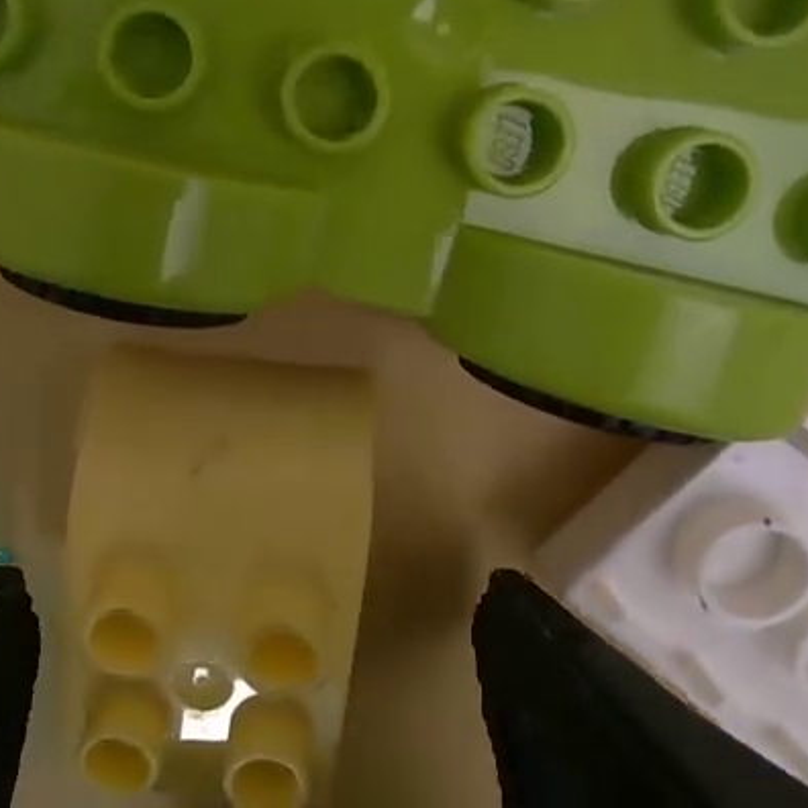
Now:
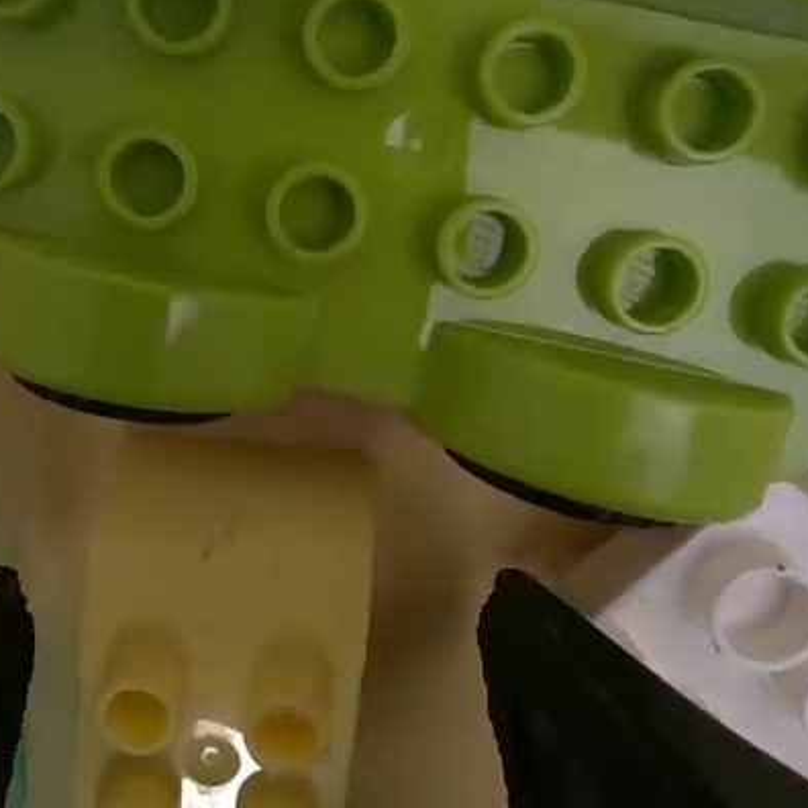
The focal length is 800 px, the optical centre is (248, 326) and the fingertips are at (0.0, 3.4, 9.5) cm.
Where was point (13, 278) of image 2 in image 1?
[5, 162]
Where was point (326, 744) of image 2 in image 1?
[323, 667]
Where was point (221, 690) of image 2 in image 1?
[212, 611]
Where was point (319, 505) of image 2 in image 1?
[319, 427]
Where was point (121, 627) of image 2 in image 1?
[107, 546]
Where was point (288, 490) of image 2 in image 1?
[287, 409]
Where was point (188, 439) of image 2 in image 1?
[182, 356]
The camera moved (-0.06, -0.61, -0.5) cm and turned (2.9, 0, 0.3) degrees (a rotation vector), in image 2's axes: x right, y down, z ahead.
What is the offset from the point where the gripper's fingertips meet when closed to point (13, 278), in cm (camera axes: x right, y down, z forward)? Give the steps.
Match in image 1: (5, 162)
Lens distortion: small
Without the rotation = (5, 162) rotated by (-2.9, 0, -0.3) degrees = (6, 205)
Shift in y = 205 - 278 = -73 px
Pixels from centre = 205 - 326 = -121 px
Depth = (focal length * move down - pixels from centre * move ahead) / shift = (800 * (-0.61) - (-121) * (-0.5)) / (-73) = (-488 - 60.5) / (-73) = -548.5 / (-73) = 7.5 cm
Right of the camera = (x - centre x) * depth / focal length = (13 - 248) * 7.5 / 800 = -2.2 cm
Down from the camera = (y - centre y) * depth / focal length = (278 - 326) * 7.5 / 800 = -0.5 cm
Offset = (right, down, depth) - fingertips = (-2.2, -0.5, 7.5) - (0.0, 3.4, 9.5) = (-2.2, -3.9, -2.0) cm
Between the fingers? no
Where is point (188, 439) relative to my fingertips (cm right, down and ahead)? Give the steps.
Match in image 1: (182, 356)
Lens distortion: small
Without the rotation = (182, 356) rotated by (-2.9, 0, -0.3) degrees = (182, 397)
Shift in y = 397 - 439 = -42 px
Pixels from centre = 397 - 326 = 71 px
Depth = (focal length * move down - pixels from centre * move ahead) / shift = (800 * (-0.61) - 71 * (-0.5)) / (-42) = (-488 - (-35.5)) / (-42) = -452.5 / (-42) = 10.8 cm
Right of the camera = (x - centre x) * depth / focal length = (188 - 248) * 10.8 / 800 = -0.8 cm
Down from the camera = (y - centre y) * depth / focal length = (439 - 326) * 10.8 / 800 = 1.5 cm
Offset = (right, down, depth) - fingertips = (-0.8, 1.5, 10.8) - (0.0, 3.4, 9.5) = (-0.8, -1.9, 1.3) cm
Between the fingers? no
